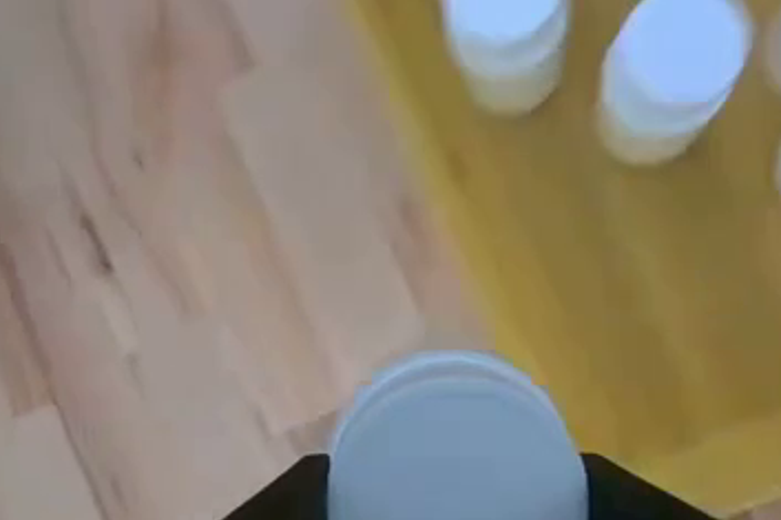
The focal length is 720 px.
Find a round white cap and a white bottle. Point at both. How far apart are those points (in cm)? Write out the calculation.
Round white cap: at (456, 505), depth: about 9.6 cm
White bottle: at (678, 52), depth: about 20.4 cm
Gap across the image: about 13.1 cm
Depth gap = 20.4 - 9.6 = 10.8 cm
Straight-line distance = sqrt(gap across the image^2 + depth gap^2) = sqrt(13.1^2 + 10.8^2) = 17.0 cm
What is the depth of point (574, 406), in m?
0.286
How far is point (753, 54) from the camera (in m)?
0.264
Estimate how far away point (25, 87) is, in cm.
32.6
